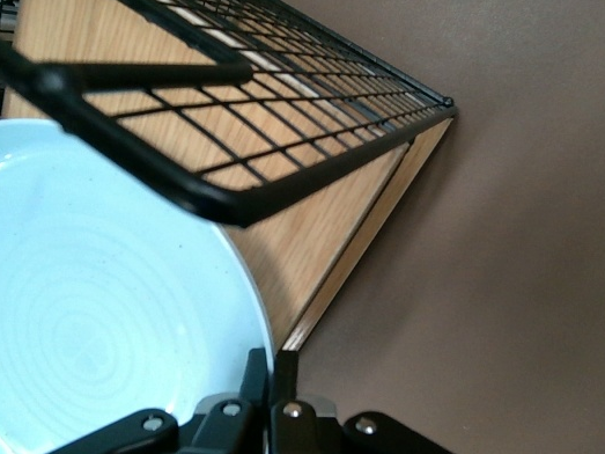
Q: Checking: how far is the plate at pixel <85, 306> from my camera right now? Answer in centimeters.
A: 18.2cm
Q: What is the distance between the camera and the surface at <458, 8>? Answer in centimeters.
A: 25.3cm
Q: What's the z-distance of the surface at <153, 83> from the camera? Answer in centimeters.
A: 6.9cm
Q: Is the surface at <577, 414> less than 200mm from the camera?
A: no
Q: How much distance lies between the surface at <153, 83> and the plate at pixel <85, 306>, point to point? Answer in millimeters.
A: 141mm
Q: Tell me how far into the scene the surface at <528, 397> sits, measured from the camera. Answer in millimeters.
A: 303mm
